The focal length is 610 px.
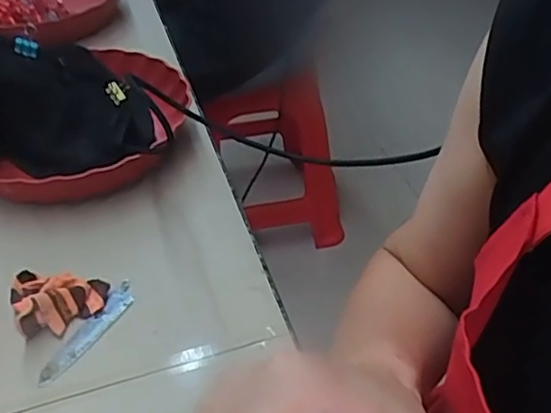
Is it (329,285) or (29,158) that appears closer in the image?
(29,158)

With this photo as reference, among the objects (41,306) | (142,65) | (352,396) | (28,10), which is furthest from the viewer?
(28,10)

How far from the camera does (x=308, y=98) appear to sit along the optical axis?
4.440 feet

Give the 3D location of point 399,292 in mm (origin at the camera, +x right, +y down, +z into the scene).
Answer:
(74, 52, 361)

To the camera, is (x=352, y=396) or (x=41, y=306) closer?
(x=352, y=396)

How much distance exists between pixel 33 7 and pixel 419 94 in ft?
3.070

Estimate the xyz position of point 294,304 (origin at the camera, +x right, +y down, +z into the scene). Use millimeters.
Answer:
(49, 246, 1522)

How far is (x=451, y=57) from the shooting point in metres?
1.523

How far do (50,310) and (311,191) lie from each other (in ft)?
3.111

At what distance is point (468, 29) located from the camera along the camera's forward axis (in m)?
1.496

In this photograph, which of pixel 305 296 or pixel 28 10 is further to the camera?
pixel 305 296

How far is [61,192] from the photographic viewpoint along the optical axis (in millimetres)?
555

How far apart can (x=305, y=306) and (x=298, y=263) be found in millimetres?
140

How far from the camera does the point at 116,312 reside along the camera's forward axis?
1.601ft

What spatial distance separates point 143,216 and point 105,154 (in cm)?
6.8

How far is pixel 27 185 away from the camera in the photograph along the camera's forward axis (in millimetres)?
544

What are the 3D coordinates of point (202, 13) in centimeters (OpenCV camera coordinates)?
(-13.0, -34.2, 108.1)

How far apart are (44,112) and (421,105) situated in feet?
3.609

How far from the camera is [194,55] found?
1121 millimetres

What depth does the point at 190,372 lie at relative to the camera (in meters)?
0.441

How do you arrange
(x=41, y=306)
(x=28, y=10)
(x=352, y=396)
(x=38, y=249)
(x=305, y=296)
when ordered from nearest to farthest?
(x=352, y=396), (x=41, y=306), (x=38, y=249), (x=28, y=10), (x=305, y=296)

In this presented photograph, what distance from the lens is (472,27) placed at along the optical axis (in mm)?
1497

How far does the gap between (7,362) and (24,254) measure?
117 millimetres
